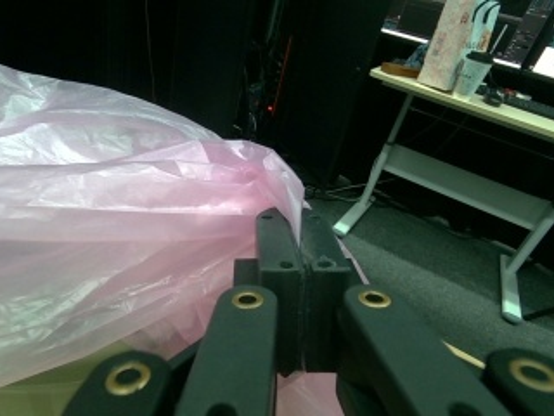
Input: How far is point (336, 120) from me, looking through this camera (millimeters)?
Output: about 1702 millimeters
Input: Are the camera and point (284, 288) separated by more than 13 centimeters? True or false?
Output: false
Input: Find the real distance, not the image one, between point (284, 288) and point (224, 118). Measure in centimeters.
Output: about 163.1 centimeters
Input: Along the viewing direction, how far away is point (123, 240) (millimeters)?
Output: about 120 millimeters
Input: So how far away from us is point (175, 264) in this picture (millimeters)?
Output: about 124 millimeters
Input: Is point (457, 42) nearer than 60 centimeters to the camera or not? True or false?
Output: false
